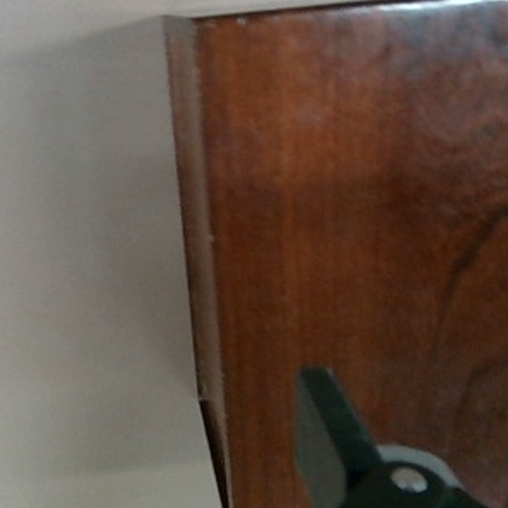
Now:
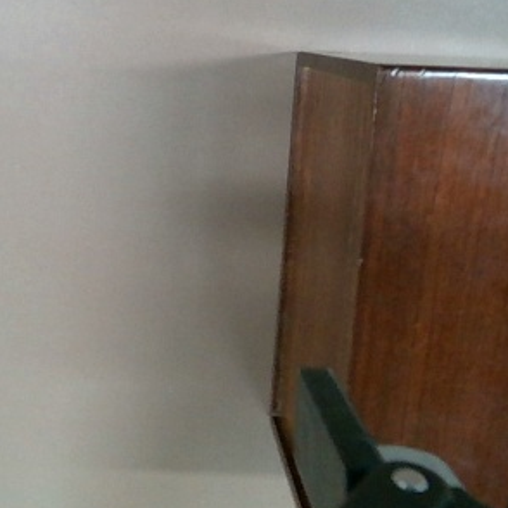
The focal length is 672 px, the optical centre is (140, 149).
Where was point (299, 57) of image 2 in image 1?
[164, 21]
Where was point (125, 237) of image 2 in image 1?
[15, 238]
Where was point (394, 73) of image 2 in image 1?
[211, 25]
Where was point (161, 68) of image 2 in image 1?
[21, 53]
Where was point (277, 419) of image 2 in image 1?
[202, 403]
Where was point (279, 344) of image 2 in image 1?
[193, 326]
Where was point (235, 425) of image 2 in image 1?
[165, 416]
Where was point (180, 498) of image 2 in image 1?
[121, 498]
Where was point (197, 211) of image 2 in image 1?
[86, 200]
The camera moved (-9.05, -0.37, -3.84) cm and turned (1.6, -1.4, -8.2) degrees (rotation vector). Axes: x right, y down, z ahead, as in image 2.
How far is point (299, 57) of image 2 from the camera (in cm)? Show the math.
Match in image 1: (164, 21)
Lens distortion: small
Without the rotation = (164, 21) rotated by (-1.6, 1.4, 8.2) degrees = (197, 46)
Parallax in x = 197 - 299 = -102 px
Pixels from centre = 197 - 140 = 57 px
Depth = (focal length * move right - pixels from centre * move ahead) / parallax = (672 * (-9.05) - 57 * (-3.84)) / (-102) = (-6081.6 - (-218.88)) / (-102) = -5862.72 / (-102) = 57.5 cm
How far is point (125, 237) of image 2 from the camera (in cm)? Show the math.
Match in image 1: (15, 238)
Lens distortion: small
Without the rotation = (15, 238) rotated by (-1.6, 1.4, 8.2) degrees = (19, 239)
Parallax in x = 19 - 125 = -106 px
Pixels from centre = 19 - 140 = -121 px
Depth = (focal length * move right - pixels from centre * move ahead) / parallax = (672 * (-9.05) - (-121) * (-3.84)) / (-106) = (-6081.6 - 464.64) / (-106) = -6546.24 / (-106) = 61.8 cm
